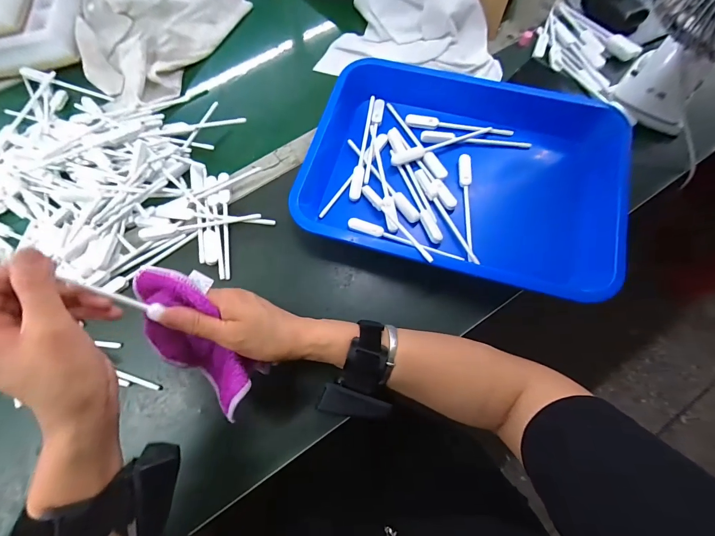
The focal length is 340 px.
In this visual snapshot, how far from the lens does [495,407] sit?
307mm

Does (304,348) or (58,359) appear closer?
(58,359)

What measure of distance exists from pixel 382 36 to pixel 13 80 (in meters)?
0.571

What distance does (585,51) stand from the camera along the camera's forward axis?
0.487m

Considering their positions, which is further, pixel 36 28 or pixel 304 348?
pixel 36 28

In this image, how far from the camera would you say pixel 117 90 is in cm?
51.2

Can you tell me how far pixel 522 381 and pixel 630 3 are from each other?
564 millimetres

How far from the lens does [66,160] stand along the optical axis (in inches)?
17.10

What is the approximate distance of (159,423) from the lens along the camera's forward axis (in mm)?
358

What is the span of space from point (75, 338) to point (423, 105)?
18.73 inches

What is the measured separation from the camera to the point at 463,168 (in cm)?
43.4

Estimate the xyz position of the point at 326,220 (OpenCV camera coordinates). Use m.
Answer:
(-0.039, -0.060, 0.428)

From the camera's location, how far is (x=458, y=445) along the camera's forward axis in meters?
0.427

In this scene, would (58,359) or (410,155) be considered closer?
(58,359)

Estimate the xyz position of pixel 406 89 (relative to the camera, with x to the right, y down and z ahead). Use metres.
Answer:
(0.068, -0.248, 0.471)

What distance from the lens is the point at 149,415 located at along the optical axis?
36.0 cm

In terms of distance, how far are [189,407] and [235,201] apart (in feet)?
0.818

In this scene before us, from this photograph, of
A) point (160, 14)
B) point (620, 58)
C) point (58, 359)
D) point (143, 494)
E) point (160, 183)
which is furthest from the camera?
point (160, 14)

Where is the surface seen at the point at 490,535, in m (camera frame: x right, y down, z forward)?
(0.114, 0.229, 0.291)

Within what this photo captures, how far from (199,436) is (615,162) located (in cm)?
55.5

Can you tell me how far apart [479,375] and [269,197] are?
0.330 metres

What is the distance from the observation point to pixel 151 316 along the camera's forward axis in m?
0.281

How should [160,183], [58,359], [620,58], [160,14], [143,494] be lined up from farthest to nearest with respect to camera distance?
1. [160,14]
2. [620,58]
3. [160,183]
4. [143,494]
5. [58,359]
